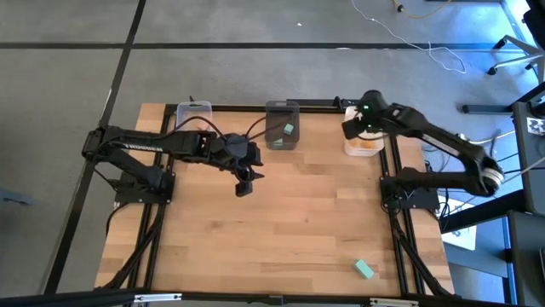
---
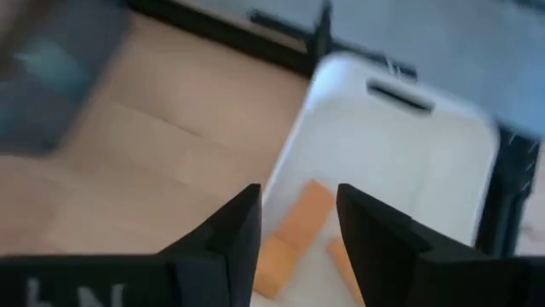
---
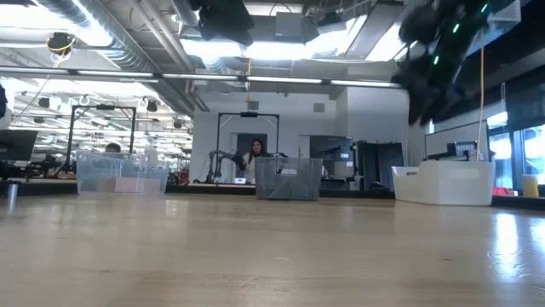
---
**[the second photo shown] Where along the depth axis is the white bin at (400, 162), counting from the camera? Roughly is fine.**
27 cm.

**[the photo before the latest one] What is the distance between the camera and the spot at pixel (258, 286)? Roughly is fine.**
24 cm.

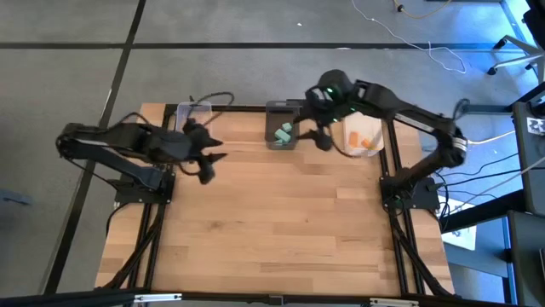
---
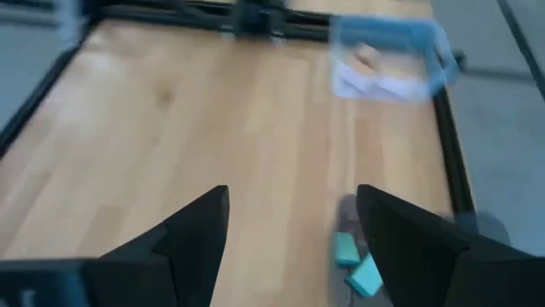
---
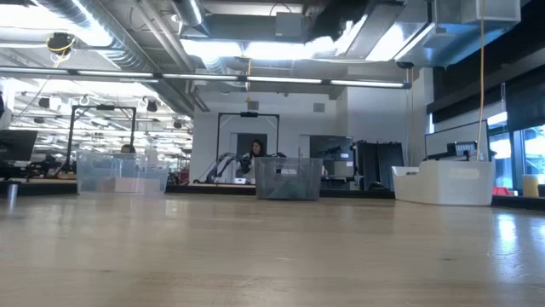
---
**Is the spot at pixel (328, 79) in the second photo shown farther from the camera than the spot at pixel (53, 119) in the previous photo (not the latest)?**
No.

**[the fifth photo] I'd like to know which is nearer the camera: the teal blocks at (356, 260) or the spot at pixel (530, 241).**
The teal blocks at (356, 260).

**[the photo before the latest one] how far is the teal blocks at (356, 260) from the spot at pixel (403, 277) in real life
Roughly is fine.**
28 cm.

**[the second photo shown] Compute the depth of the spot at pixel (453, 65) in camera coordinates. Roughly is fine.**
31 cm.

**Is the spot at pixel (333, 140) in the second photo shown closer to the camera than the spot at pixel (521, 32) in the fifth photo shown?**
Yes.

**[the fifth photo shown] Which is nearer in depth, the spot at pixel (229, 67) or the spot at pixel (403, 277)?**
The spot at pixel (403, 277).

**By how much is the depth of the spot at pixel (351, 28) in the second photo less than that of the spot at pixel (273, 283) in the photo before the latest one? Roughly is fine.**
5 cm.

